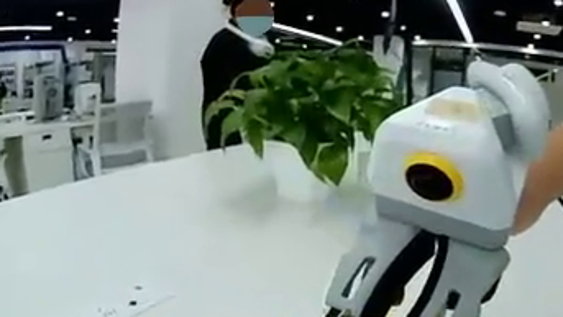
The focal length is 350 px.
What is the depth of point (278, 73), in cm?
68.7
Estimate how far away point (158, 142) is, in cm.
286.7
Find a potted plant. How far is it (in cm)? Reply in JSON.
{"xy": [306, 109], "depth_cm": 61.6}
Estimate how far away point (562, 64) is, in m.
4.72
